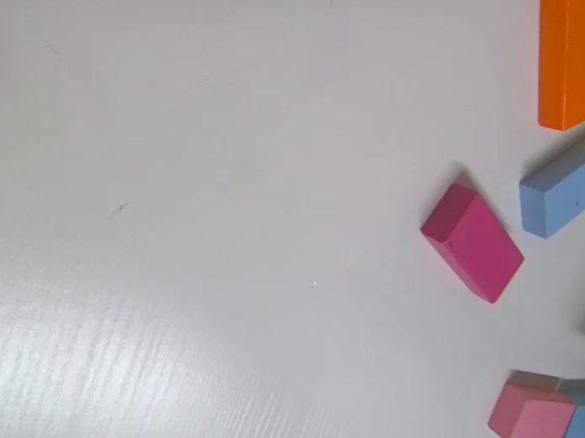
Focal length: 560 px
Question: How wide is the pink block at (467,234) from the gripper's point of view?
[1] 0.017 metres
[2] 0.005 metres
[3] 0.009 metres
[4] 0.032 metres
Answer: 4

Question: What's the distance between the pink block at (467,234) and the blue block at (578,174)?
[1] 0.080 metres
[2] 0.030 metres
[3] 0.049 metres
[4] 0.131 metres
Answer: 1

